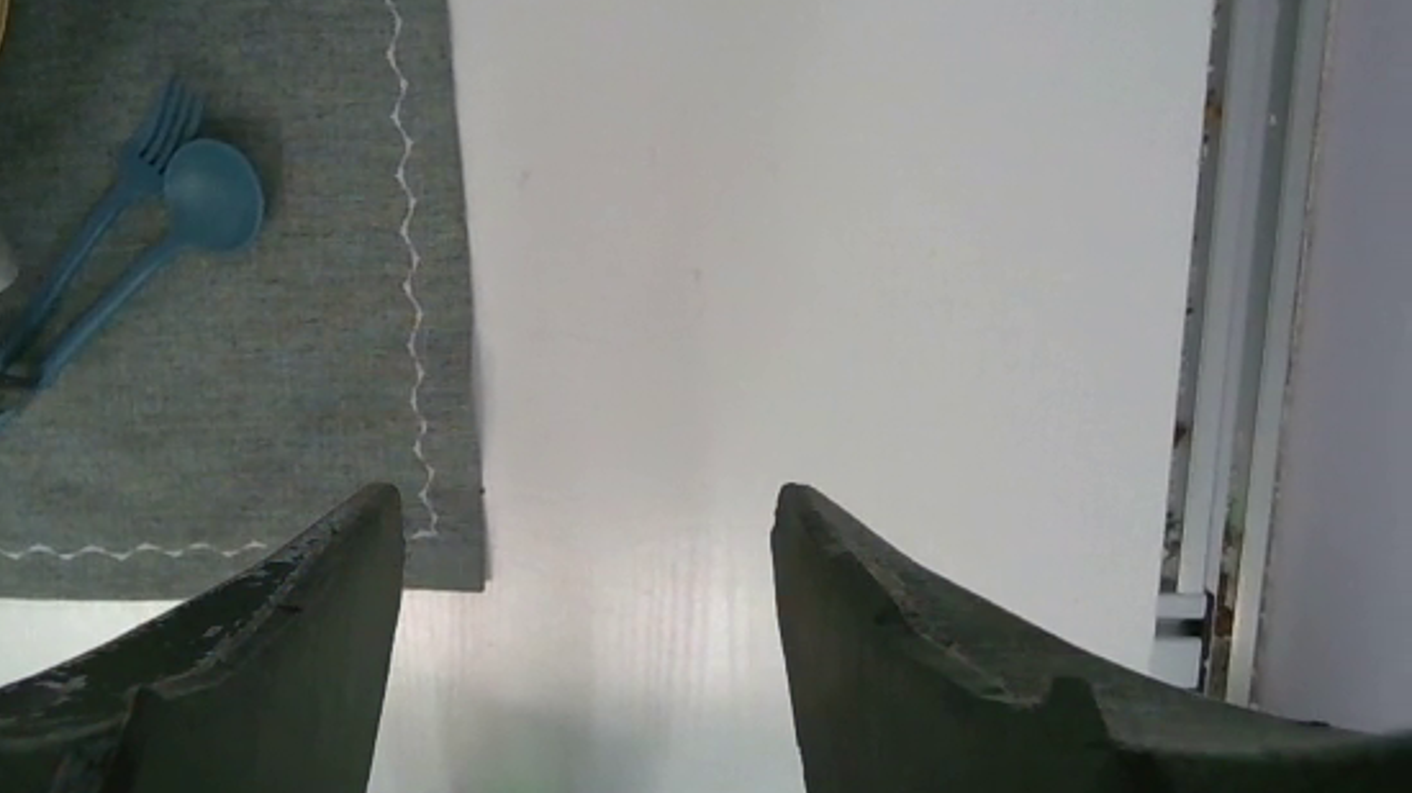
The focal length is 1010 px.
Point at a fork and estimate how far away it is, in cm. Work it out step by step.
Location: (170, 121)
Opposite edges: (19, 361), (191, 94)
Span in the image = sqrt((191 - 19)^2 + (361 - 94)^2) = 318 px
Physical span: about 12.8 cm
Depth = focal length * physical span / span in the image = 1010 * 12.8 / 318 = 40.7 cm
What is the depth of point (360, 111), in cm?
37.0
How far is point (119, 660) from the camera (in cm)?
8.4
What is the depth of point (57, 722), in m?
0.07
